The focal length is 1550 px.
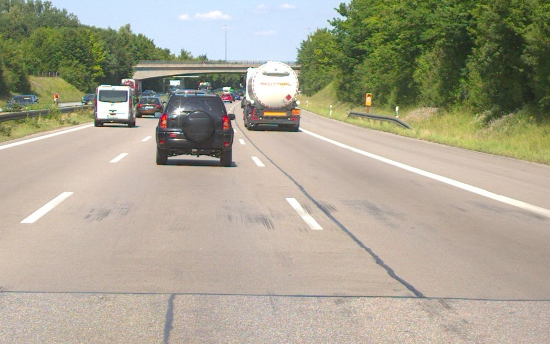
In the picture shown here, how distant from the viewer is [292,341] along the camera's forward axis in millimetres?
9628

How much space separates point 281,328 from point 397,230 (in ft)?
27.7

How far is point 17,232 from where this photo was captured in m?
16.7

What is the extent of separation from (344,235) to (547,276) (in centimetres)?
418

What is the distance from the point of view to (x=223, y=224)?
1846cm

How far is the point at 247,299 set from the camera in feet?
37.7

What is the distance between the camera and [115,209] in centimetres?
2015

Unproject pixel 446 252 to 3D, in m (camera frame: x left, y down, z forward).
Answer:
(-1.72, 0.80, 15.76)

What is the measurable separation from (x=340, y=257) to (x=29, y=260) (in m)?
2.97

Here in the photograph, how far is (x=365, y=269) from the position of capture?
13.9 metres

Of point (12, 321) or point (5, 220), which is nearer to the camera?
point (12, 321)

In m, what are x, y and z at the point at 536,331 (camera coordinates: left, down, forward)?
(-1.71, 1.04, 10.30)

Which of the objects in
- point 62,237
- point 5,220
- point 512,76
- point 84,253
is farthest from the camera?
point 512,76

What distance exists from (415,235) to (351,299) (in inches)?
247

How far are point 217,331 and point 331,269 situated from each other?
159 inches

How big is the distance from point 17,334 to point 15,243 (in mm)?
5872

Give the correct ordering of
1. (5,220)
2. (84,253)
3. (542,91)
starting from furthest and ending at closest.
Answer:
1. (542,91)
2. (5,220)
3. (84,253)

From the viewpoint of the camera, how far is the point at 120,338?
9560 millimetres

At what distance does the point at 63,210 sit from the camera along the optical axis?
19925 millimetres

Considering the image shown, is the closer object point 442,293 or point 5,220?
point 442,293

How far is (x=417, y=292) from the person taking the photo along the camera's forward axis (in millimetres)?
12188

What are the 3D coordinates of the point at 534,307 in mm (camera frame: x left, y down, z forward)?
(-1906, 990, 11538)

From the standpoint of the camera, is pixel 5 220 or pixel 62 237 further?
pixel 5 220
